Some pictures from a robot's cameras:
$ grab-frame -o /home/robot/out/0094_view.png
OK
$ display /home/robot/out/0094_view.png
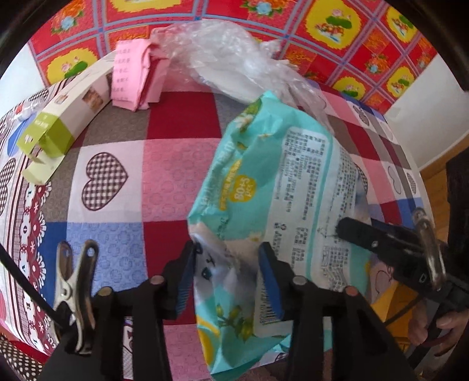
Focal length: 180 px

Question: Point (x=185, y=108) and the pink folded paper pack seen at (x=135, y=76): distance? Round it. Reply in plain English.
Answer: Close to 7 cm.

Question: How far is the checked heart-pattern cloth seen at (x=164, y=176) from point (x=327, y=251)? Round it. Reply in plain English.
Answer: They're about 15 cm apart.

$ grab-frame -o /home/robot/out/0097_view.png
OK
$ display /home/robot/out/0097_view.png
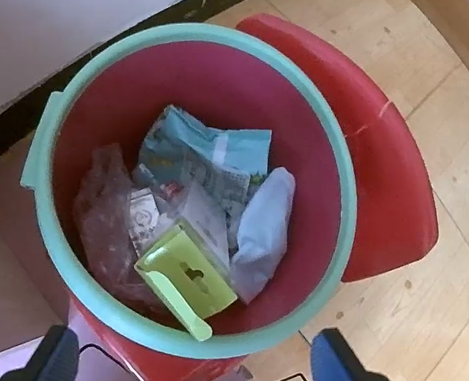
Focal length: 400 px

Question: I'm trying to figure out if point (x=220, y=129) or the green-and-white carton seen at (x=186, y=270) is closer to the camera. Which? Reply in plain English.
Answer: Going with the green-and-white carton seen at (x=186, y=270).

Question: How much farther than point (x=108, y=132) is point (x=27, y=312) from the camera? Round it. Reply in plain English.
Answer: It's 12 cm deeper.

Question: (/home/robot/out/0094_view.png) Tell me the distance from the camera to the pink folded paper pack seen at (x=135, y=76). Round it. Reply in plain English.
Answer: 12 cm from the camera.

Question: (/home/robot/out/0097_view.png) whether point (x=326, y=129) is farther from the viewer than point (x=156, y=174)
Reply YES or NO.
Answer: NO.

